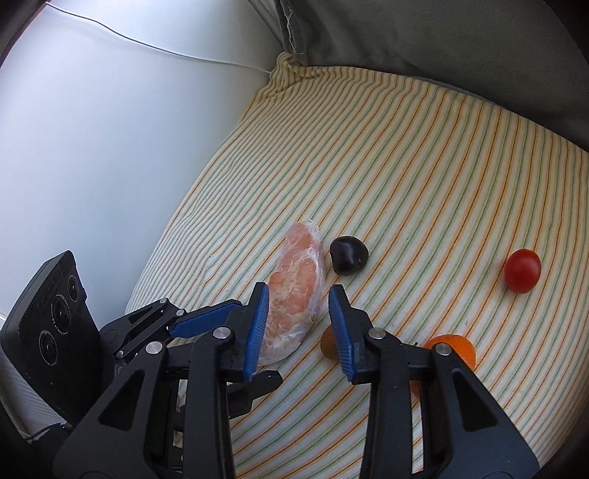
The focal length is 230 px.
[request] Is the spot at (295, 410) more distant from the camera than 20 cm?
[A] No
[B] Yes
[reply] A
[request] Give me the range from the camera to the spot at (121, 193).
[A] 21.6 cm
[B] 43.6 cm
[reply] A
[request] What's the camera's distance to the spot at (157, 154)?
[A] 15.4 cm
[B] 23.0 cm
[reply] B
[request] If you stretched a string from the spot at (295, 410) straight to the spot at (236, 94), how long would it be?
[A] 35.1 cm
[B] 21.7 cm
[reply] A
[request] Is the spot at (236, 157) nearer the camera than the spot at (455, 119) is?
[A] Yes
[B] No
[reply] B
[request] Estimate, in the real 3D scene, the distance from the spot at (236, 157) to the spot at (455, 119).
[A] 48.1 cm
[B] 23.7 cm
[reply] B
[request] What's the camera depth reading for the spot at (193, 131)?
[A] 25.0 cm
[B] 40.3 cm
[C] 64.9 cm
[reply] A
